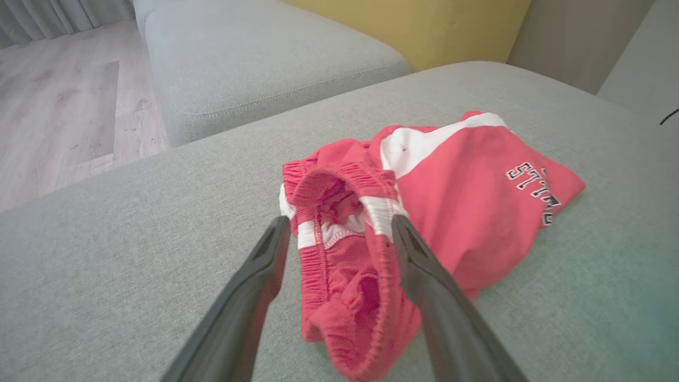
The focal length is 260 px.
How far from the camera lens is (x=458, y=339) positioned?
0.06 metres

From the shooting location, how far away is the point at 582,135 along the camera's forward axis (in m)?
0.31

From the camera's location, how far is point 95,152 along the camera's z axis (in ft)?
3.12

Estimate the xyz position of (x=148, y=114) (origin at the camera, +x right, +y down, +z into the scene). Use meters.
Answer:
(-0.851, -0.394, 1.133)

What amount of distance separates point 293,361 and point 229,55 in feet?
2.01

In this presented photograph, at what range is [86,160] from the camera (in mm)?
921

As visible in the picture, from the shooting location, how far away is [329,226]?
0.19m

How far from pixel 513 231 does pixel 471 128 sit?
3.89 inches

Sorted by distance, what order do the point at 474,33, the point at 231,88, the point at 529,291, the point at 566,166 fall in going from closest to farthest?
the point at 529,291, the point at 566,166, the point at 231,88, the point at 474,33

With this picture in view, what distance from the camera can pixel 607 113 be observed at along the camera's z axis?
35.6 centimetres

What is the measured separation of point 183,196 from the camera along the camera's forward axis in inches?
9.47

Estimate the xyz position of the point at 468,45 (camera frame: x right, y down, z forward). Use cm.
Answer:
(30.9, -37.6, 61.0)

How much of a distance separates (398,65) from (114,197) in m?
0.60

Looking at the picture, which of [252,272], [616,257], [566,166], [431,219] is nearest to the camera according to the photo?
[252,272]

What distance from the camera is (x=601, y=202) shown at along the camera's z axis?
0.767 ft

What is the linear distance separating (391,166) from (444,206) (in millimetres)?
50

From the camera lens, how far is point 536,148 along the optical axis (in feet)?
0.93

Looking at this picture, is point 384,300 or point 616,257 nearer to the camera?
point 384,300

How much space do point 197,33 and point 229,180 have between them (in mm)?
663

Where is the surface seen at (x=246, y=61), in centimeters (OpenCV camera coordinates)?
(-19.2, -29.2, 53.2)

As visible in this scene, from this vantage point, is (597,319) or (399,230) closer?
(399,230)

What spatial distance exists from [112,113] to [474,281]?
5.162ft

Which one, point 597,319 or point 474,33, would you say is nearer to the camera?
point 597,319
